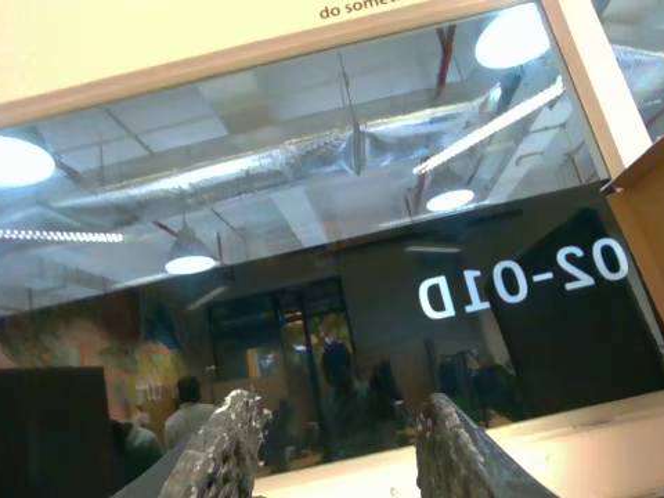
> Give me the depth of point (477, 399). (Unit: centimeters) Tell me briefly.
In this image, the depth of point (477, 399) is roughly 83.8 cm.
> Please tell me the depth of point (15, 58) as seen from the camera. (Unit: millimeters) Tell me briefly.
The estimated depth of point (15, 58) from the camera is 945 mm.
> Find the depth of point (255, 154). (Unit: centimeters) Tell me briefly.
Point (255, 154) appears at a camera distance of 208.3 cm.
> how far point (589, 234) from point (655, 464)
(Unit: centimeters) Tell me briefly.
Between point (589, 234) and point (655, 464), the distance is 42.6 cm.
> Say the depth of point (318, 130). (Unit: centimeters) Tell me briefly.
Point (318, 130) sits 207.6 cm from the camera.
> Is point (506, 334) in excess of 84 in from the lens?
Nope
